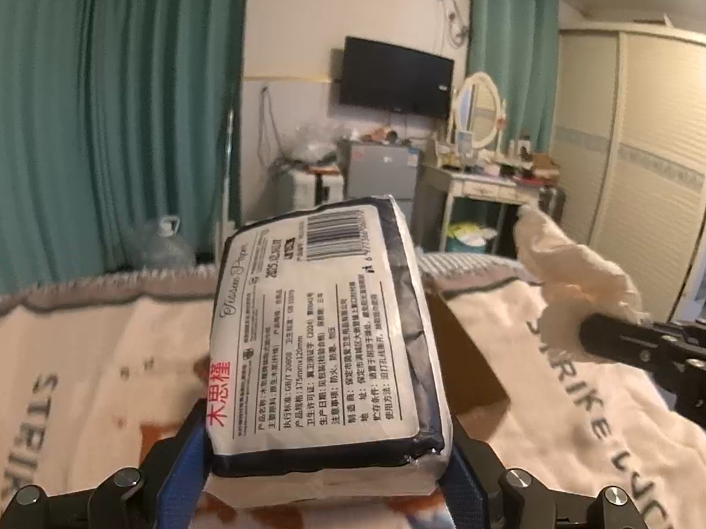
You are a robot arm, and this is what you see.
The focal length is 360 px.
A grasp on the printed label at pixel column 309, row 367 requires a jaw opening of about 5.9cm.
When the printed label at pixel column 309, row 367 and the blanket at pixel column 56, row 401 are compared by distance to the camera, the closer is the printed label.
